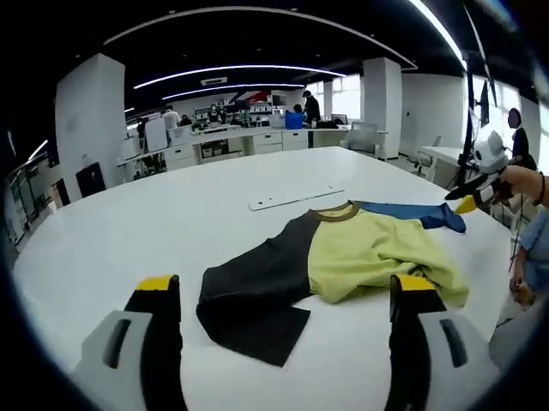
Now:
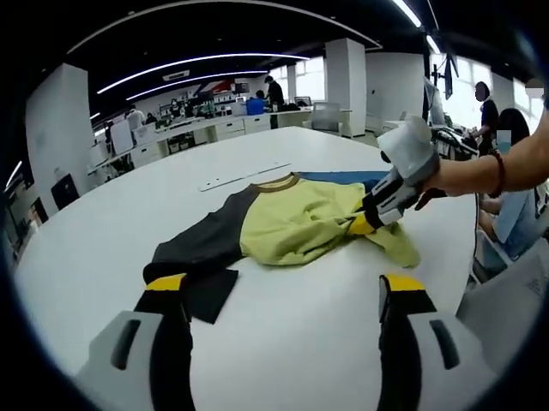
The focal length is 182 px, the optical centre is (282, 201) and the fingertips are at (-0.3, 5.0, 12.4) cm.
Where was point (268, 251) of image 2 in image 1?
[339, 290]
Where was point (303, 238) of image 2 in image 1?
[376, 279]
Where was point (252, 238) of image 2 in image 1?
[322, 273]
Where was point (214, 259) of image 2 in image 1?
[279, 293]
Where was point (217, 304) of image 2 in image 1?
[285, 346]
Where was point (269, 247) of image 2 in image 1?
[342, 285]
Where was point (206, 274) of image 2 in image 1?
[269, 310]
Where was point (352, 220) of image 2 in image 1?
[414, 260]
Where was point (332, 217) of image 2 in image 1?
[396, 255]
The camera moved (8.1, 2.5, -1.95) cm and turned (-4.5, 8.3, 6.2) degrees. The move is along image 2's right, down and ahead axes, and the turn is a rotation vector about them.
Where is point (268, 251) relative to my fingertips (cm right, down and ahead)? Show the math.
In image 1: (339, 290)
Lens distortion: too large to triangulate
Depth by eye: about 25.3 cm
Right of the camera: about -2.0 cm
Down from the camera: about 7.2 cm
From the fingertips = (right, down, depth) - fingertips = (-2.0, 7.2, 25.3) - (-0.3, 5.0, 12.4) = (-1.7, 2.2, 12.9) cm
Between the fingers? no
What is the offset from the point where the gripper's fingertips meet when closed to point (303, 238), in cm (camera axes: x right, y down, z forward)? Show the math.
In image 1: (376, 279)
Lens distortion: too large to triangulate
Depth by eye: about 25.6 cm
Right of the camera: about 3.0 cm
Down from the camera: about 5.4 cm
From the fingertips = (right, down, depth) - fingertips = (3.0, 5.4, 25.6) - (-0.3, 5.0, 12.4) = (3.3, 0.4, 13.2) cm
Between the fingers? no
